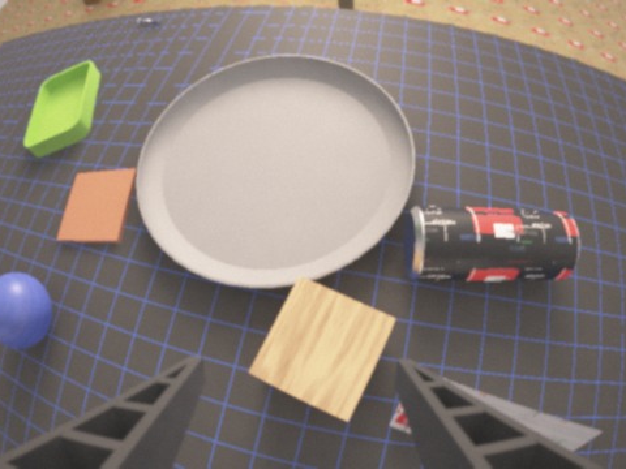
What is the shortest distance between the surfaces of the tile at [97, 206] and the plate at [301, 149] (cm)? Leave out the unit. 2
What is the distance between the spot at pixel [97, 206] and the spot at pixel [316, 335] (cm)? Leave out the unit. 25
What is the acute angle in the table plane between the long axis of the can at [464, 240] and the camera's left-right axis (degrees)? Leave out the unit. 3
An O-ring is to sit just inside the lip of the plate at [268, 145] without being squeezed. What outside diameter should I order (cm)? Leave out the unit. 24
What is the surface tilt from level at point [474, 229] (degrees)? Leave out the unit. 0
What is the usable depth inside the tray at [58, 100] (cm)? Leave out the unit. 2
